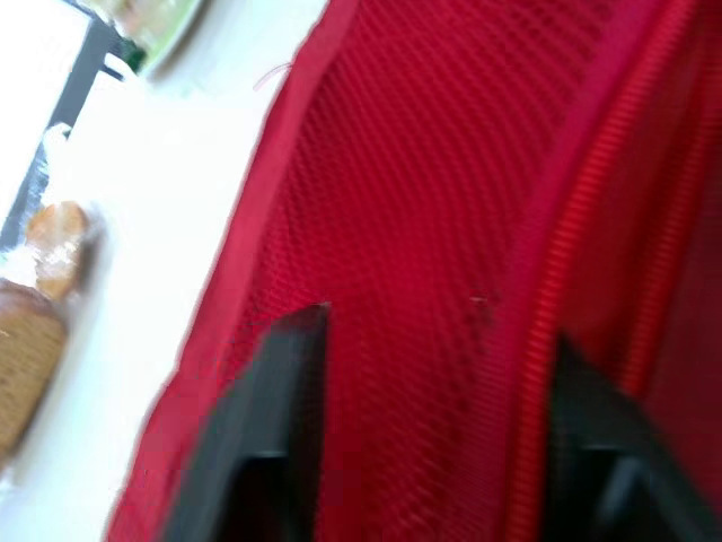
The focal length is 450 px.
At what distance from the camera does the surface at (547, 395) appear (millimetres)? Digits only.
63
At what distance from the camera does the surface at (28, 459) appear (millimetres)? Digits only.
256
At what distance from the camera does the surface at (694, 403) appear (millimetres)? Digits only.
70
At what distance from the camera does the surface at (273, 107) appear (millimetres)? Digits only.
161
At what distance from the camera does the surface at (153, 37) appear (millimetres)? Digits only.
324
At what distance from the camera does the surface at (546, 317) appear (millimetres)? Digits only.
68
